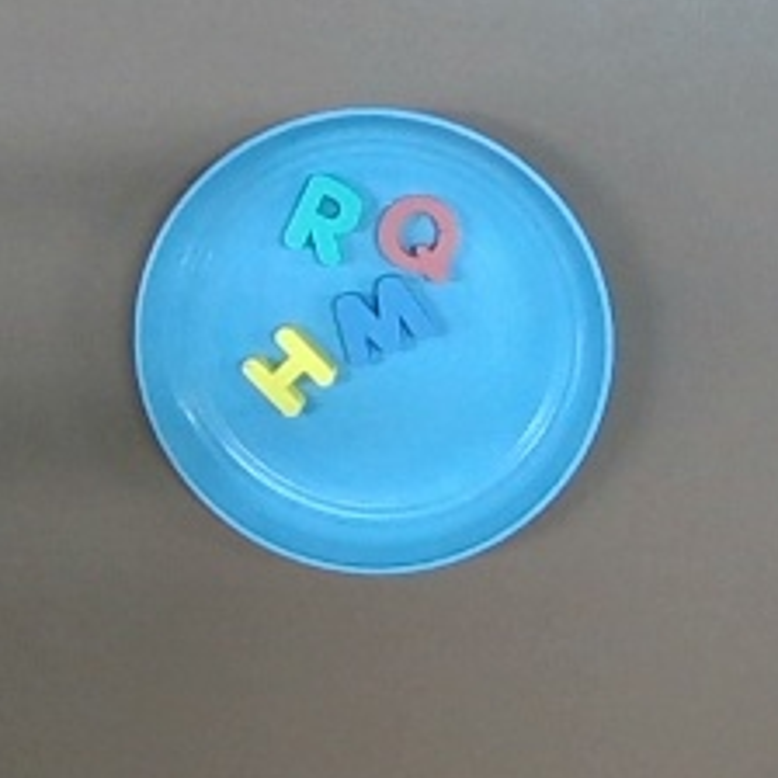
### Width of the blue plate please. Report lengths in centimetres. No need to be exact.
20 centimetres

